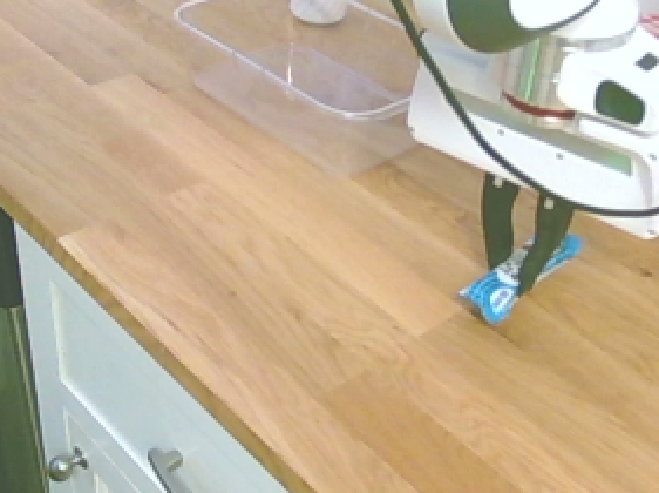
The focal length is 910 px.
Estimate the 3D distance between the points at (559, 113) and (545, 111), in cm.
0.9
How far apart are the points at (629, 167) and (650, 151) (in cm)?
2.7
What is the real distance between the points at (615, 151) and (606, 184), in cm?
2.3
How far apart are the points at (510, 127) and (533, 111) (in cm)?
3.5
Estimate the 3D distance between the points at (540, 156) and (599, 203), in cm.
4.9
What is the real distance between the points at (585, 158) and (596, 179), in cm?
1.6
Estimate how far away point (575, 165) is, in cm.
59.0
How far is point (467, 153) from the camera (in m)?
0.644
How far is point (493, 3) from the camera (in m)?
0.449
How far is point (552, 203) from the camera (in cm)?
62.4
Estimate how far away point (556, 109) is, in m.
0.572
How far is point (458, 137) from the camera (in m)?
0.643
